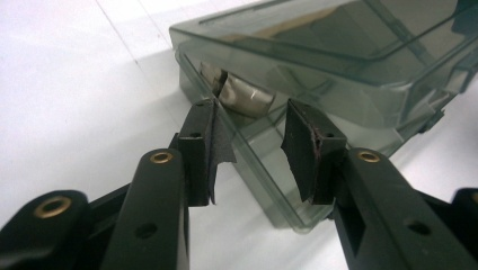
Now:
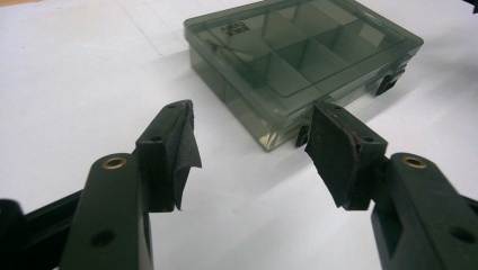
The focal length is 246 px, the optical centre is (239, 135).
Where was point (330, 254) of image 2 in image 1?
out of view
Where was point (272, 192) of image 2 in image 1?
out of view
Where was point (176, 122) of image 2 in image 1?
on the gripper
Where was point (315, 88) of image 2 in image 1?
hidden
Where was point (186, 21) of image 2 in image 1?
[179, 34]
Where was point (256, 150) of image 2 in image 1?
[263, 223]
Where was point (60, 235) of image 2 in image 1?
on the gripper
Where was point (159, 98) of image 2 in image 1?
[135, 140]
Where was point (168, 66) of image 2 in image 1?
[147, 84]
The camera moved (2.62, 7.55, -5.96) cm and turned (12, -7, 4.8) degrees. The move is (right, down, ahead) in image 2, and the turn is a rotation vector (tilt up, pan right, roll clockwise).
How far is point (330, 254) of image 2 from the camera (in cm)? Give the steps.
Same point in image 1: out of view, so can't triangulate
Estimated depth ≈ 16.1 cm
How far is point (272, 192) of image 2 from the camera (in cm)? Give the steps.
Same point in image 1: out of view, so can't triangulate
Estimated depth ≈ 18.1 cm
